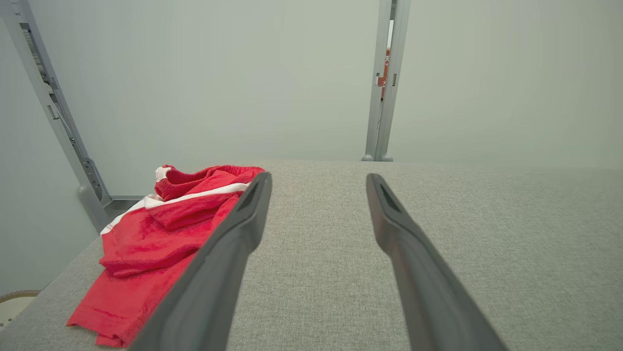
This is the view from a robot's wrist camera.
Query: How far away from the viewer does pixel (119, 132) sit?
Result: about 0.779 m
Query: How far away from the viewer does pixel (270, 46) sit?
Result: about 0.664 m
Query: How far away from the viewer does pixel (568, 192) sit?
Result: about 0.366 m
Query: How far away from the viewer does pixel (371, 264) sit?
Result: about 0.250 m
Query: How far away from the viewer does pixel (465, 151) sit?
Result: about 0.799 m
